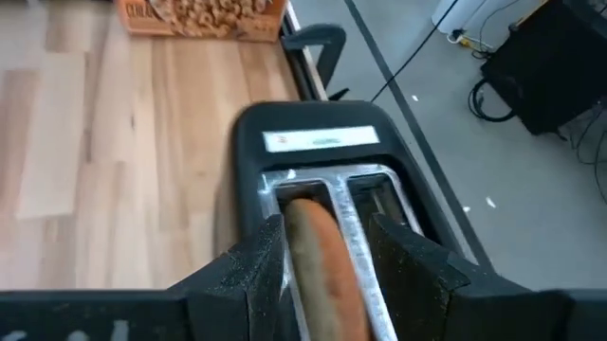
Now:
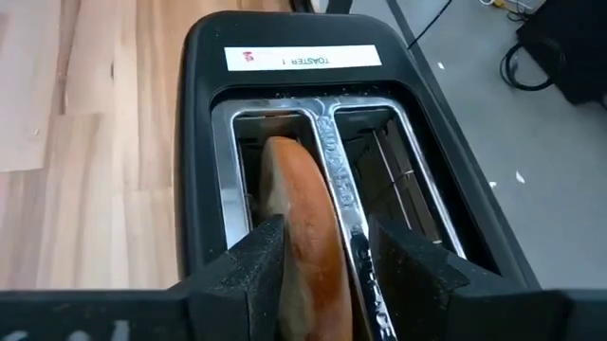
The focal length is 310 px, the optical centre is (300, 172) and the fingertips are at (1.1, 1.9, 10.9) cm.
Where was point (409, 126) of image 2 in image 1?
[398, 184]
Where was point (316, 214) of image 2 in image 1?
[334, 257]
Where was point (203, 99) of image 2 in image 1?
[251, 174]
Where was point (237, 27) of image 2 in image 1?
[271, 116]
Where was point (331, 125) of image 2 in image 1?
[344, 190]
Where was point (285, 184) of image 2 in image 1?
[309, 234]
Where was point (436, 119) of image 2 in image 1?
[417, 178]
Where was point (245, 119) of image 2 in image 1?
[281, 187]
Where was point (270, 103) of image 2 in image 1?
[298, 175]
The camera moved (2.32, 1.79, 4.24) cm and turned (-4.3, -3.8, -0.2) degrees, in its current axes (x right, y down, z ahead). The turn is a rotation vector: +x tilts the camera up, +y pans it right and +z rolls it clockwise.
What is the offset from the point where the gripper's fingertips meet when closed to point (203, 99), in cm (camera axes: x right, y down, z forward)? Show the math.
Match in image 1: (251, 174)
Lens distortion: small
With the camera's turn undone = (251, 174) rotated by (4.3, 3.8, 0.2) degrees = (272, 151)
Disparity in x = 272 - 203 = 69 px
Pixels from centre = 272 - 300 = -28 px
Depth = (focal length × move right - pixels from centre × move ahead) / disparity = (310 × 2.32 - (-28) × 4.24) / 69 = (719.2 - (-118.72)) / 69 = 837.92 / 69 = 12.1 cm
Right of the camera = (x - centre x) × depth / focal length = (203 - 300) × 12.1 / 310 = -3.8 cm
Down from the camera = (y - centre y) × depth / focal length = (99 - 172) × 12.1 / 310 = -2.8 cm
From the fingertips = (right, down, depth) - fingertips = (-3.8, -2.8, 12.1) - (1.1, 1.9, 10.9) = (-4.9, -4.7, 1.2) cm
Is that point where the fingertips would close? no
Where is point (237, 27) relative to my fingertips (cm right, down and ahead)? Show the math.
Match in image 1: (271, 116)
Lens distortion: small
With the camera's turn undone = (271, 116) rotated by (4.3, 3.8, 0.2) degrees = (292, 92)
Disparity in y = 92 - 27 = 65 px
Pixels from centre = 92 - 172 = -80 px
Depth = (focal length × move down - pixels from centre × move ahead) / disparity = (310 × 1.79 - (-80) × 4.24) / 65 = (554.9 - (-339.2)) / 65 = 894.1 / 65 = 13.8 cm
Right of the camera = (x - centre x) × depth / focal length = (237 - 300) × 13.8 / 310 = -2.8 cm
Down from the camera = (y - centre y) × depth / focal length = (27 - 172) × 13.8 / 310 = -6.5 cm
From the fingertips = (right, down, depth) - fingertips = (-2.8, -6.5, 13.8) - (1.1, 1.9, 10.9) = (-3.9, -8.4, 2.9) cm
Is that point where the fingertips would close? no
